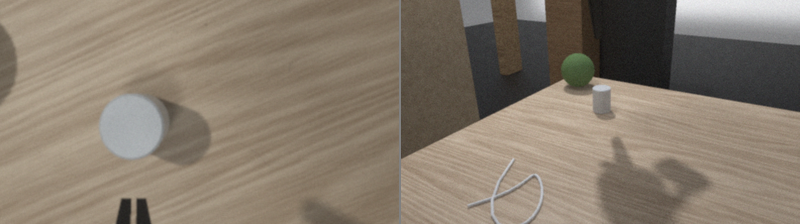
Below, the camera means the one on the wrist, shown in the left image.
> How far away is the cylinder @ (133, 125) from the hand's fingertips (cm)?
8.8 cm
